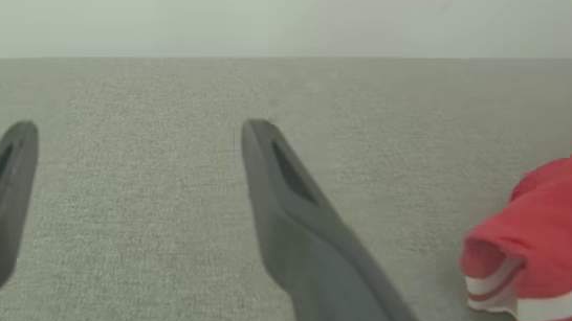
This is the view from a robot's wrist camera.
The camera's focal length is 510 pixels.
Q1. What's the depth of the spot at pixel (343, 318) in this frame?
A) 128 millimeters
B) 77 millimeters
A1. B

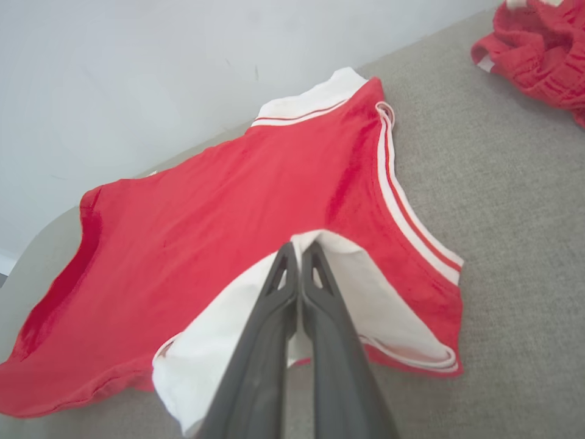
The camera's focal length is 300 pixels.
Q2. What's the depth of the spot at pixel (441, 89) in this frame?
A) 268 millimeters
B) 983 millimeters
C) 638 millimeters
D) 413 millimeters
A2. A

